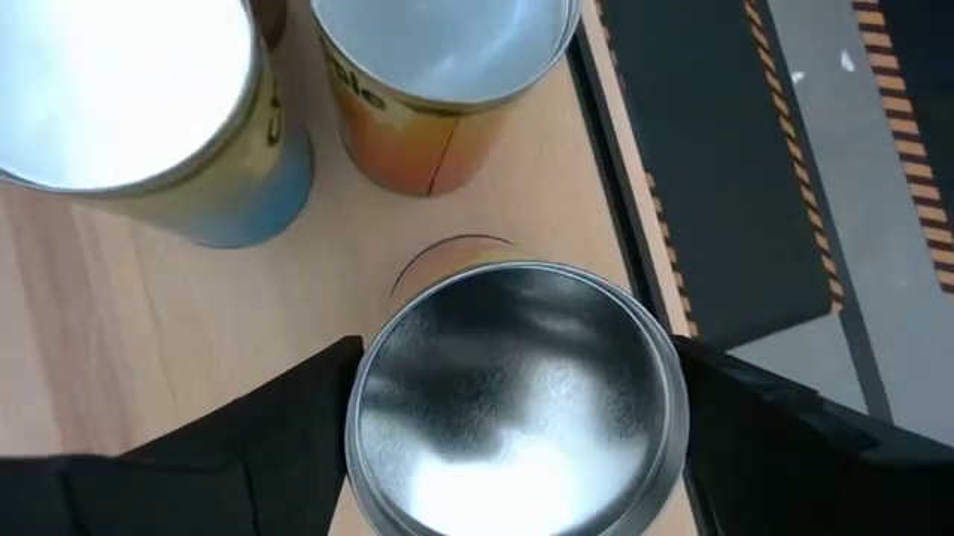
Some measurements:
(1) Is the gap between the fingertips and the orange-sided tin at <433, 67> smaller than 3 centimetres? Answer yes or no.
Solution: No.
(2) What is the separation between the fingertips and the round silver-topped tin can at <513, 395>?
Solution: Approx. 18 millimetres.
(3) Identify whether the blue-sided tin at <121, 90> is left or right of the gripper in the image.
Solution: Left.
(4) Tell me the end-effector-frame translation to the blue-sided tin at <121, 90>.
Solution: 87 millimetres to the left, 56 millimetres up, 14 millimetres forward.
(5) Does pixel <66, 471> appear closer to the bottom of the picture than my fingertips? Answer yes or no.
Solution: Yes.
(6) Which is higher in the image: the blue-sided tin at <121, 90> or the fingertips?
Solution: The blue-sided tin at <121, 90>.
